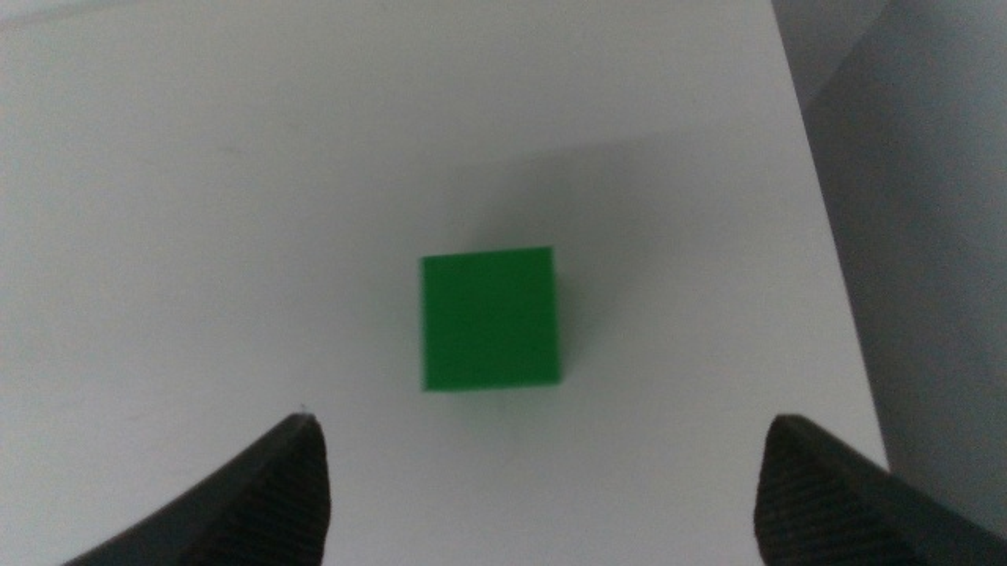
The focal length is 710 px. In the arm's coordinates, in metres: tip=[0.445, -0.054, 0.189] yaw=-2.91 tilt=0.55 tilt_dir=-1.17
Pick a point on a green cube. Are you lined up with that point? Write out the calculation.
Green cube: pixel (491, 329)
Where the gripper would land: (565, 439)
Gap right in the picture ≈ -0.026 m
Gap up in the picture ≈ 0.040 m
Picture right, in the arm's axes = (cos(yaw), sin(yaw)) = (cos(-2.91), sin(-2.91)) = (-0.973, -0.230)
Picture up, in the arm's axes = (-sin(yaw), cos(yaw)) = (0.230, -0.973)
Move = gap right × picture right + gap up × picture up = -0.026 × (-0.973, -0.230) + 0.040 × (0.230, -0.973) = (0.034, -0.033) m
Goal = tip + move = (0.445, -0.054) + (0.034, -0.033) = (0.479, -0.087) m
Distance to move = √(0.034² + (-0.033)²) = 0.047 m
Lined up (within 0.02 m)? 0.047 ≥ 0.02, so no
